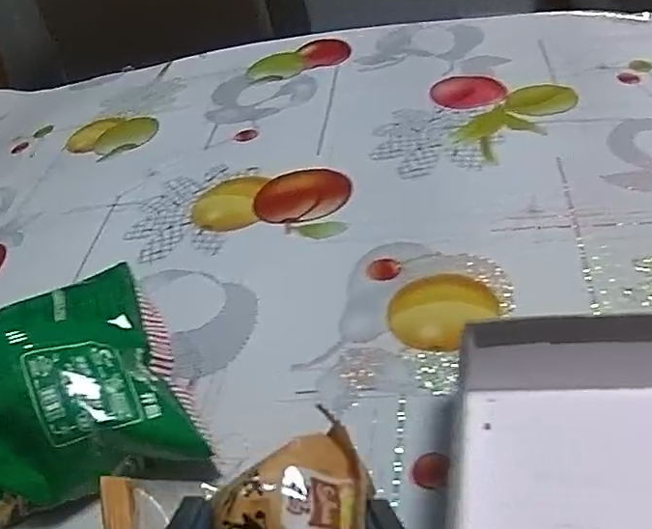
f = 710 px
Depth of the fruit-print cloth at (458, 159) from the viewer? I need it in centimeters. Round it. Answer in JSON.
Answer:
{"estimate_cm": 44}
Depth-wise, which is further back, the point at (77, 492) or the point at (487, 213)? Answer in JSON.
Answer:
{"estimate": "point at (487, 213)"}
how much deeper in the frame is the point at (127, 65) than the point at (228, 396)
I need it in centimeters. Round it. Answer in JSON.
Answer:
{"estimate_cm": 89}
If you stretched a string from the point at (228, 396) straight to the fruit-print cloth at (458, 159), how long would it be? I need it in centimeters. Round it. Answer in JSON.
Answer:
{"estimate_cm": 22}
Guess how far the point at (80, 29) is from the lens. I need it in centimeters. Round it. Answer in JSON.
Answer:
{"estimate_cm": 117}
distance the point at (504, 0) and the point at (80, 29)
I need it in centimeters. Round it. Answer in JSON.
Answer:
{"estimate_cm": 88}
